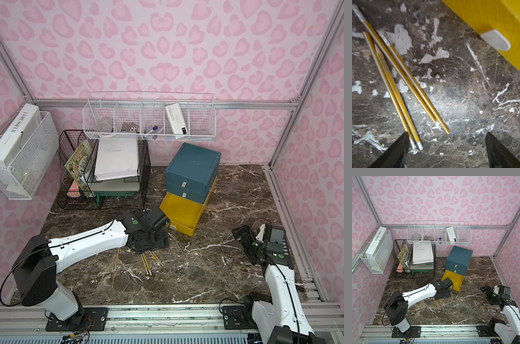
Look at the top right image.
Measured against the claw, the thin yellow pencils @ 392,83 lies left.
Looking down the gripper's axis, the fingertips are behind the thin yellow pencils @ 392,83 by 6.5 centimeters.
